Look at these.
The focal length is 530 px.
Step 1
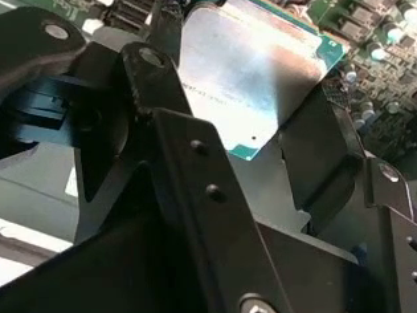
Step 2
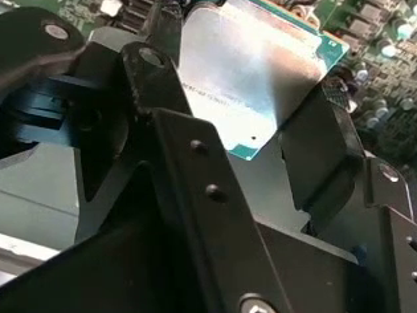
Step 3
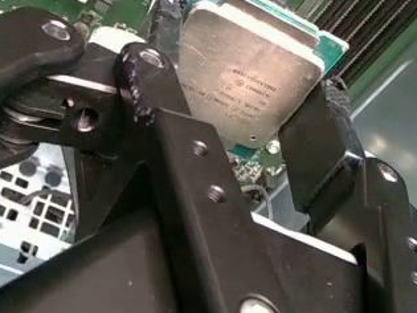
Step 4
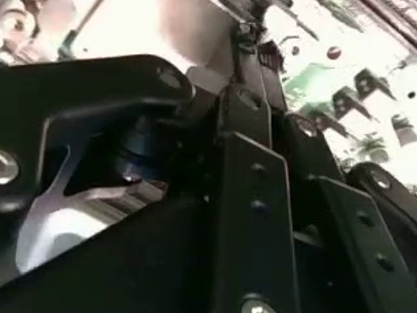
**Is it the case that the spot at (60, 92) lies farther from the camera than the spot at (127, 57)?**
no

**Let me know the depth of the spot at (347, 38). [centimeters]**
approximately 15.7 centimetres

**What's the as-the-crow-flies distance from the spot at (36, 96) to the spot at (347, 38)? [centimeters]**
approximately 10.2 centimetres

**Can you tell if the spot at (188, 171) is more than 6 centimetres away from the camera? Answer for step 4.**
yes

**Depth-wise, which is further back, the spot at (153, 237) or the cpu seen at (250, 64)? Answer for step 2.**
the cpu seen at (250, 64)

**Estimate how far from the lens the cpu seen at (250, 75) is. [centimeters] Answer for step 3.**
approximately 14.5 centimetres

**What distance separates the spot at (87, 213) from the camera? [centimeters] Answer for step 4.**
approximately 22.0 centimetres

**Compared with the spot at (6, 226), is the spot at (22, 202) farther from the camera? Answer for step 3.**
yes

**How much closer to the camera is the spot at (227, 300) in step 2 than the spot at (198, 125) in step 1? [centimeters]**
2.9 centimetres

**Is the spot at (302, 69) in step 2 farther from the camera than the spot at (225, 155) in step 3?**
yes

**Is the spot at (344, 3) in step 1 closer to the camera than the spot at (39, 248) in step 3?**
no

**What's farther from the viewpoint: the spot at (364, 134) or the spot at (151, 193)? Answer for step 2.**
the spot at (364, 134)

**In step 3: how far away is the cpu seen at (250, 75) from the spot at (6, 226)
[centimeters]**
approximately 14.5 centimetres

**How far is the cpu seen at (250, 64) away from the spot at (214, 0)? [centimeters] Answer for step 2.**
approximately 2.0 centimetres

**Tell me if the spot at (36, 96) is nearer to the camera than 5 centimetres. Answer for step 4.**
no

